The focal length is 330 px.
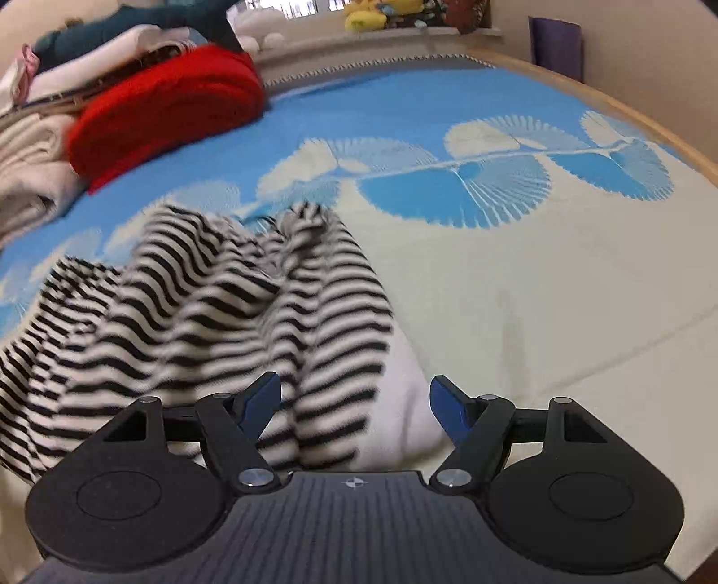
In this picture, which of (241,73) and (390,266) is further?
(241,73)

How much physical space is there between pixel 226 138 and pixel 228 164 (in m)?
0.206

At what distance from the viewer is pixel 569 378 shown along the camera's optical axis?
0.228 meters

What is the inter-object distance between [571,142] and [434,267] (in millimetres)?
471

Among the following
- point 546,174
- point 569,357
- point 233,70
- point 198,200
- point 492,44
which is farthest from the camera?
point 492,44

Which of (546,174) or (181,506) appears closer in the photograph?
(181,506)

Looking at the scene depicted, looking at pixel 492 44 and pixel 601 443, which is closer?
pixel 601 443

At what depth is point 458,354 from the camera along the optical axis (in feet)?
0.856

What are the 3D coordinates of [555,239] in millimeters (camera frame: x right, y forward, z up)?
(227, 333, 72)

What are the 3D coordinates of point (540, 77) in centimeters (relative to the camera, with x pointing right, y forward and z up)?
(61.4, 80.8, 75.9)

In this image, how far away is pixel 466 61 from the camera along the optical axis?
1.035m

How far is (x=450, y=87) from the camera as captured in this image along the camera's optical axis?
0.769 metres

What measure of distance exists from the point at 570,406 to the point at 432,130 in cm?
60.9

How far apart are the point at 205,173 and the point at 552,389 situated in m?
0.678

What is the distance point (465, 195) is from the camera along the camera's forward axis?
40.9 cm

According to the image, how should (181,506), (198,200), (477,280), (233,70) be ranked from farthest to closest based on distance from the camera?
(233,70) > (198,200) > (477,280) > (181,506)

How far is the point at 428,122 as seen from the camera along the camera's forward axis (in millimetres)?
600

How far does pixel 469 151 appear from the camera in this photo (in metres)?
0.494

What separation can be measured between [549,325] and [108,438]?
1.016 ft

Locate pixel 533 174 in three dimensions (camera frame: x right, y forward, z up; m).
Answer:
(0.265, 0.430, 0.193)

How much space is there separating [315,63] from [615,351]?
1325 mm

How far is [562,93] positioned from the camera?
0.718m

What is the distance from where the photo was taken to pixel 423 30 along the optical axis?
1.034 meters
